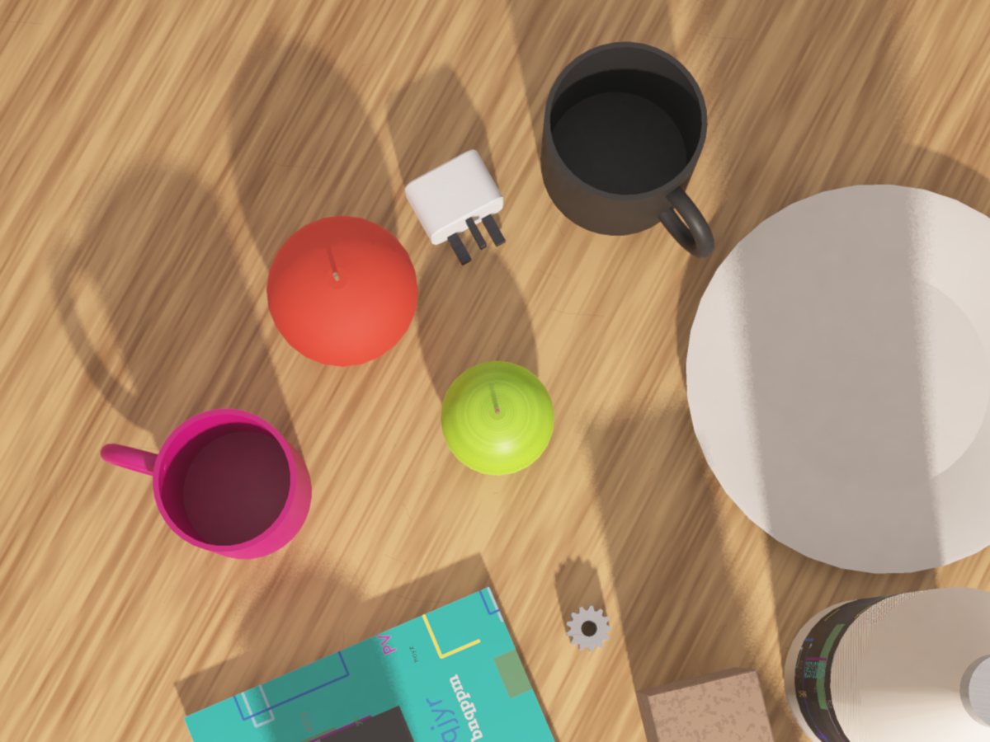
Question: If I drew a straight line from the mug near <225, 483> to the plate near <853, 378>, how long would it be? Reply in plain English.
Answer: I'd say 35.6 cm.

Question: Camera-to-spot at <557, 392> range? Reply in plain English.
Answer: Roughly 111.8 cm from the viewpoint.

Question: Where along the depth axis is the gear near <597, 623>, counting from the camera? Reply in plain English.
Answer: Roughly 108.2 cm.

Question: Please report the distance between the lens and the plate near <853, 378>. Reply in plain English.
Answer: Estimated at 111.5 cm.

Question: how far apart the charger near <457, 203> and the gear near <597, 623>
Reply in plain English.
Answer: Somewhere around 24.3 cm.

